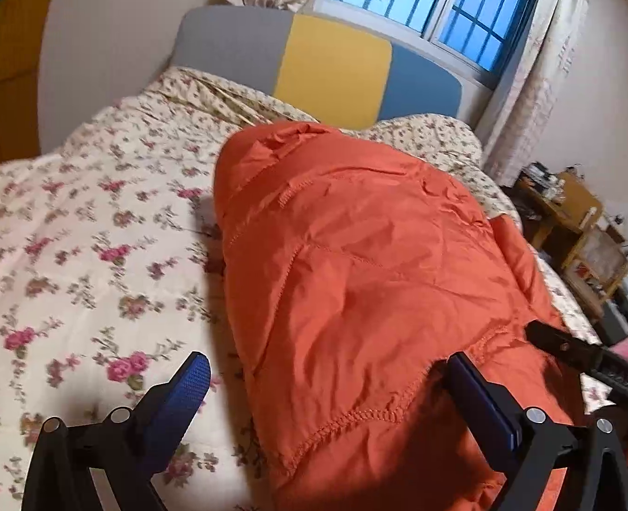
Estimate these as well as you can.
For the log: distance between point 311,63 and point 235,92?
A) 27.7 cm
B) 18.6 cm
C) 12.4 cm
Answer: A
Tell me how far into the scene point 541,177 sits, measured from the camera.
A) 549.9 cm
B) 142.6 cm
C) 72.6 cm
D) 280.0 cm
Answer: B
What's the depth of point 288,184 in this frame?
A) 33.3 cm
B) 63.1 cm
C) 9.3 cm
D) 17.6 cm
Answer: D
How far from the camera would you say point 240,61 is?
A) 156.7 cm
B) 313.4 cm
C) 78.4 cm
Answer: C
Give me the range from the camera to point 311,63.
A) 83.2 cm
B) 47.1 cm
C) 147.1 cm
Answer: A
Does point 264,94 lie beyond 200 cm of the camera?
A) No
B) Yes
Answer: A
